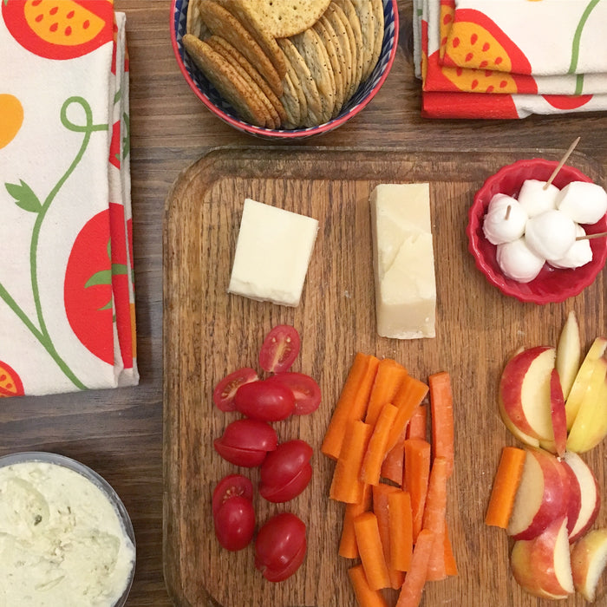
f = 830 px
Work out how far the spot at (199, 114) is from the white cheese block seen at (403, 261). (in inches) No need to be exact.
Looks like 6 in.
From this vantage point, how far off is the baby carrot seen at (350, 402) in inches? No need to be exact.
Close to 19 in.
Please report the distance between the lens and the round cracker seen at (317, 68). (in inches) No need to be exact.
It's about 17 in away.
